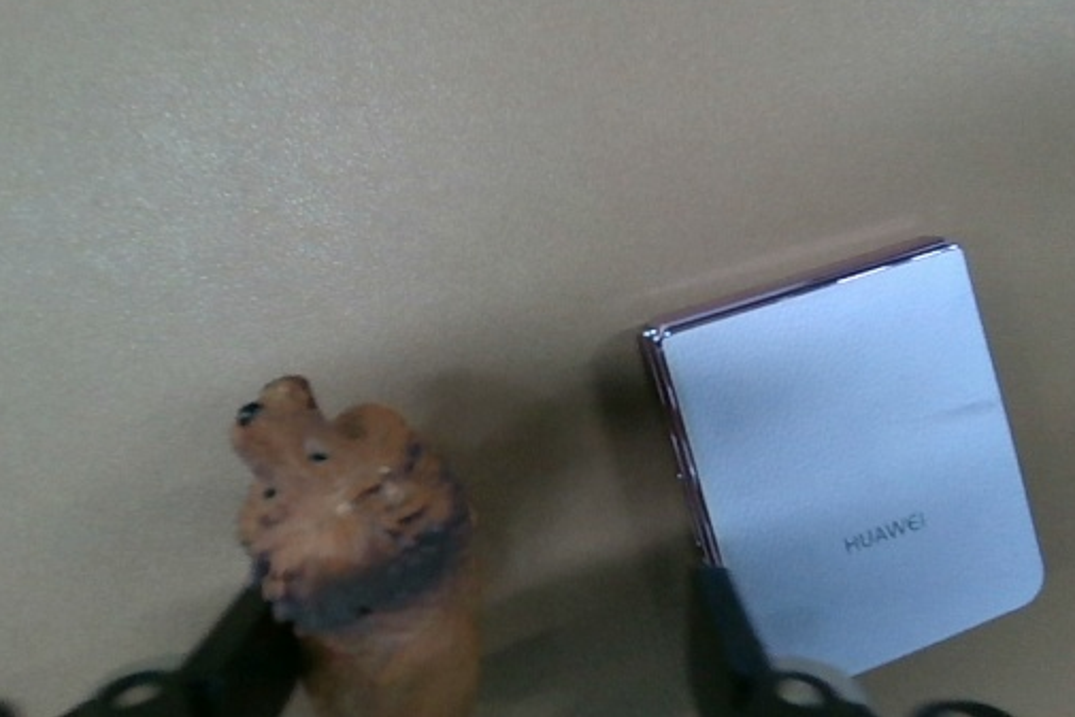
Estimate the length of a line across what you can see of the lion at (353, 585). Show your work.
Real size ~ 3.3 cm
Edge pixels: (263, 593), (477, 574)
Size in pixels = sqrt((477 - 263)**2 + (593 - 574)**2) = 215 px
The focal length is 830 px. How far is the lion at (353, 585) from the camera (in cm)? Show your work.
Depth = focal length * real size / size in pixels = 830 * 3.3 / 215 = 12.7 cm
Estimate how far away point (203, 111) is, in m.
0.18
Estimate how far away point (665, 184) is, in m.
0.19
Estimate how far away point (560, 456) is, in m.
0.18
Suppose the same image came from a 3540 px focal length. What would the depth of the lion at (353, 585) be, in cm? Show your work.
Depth = focal length * real size / size in pixels = 3540 * 3.3 / 215 = 54.3 cm
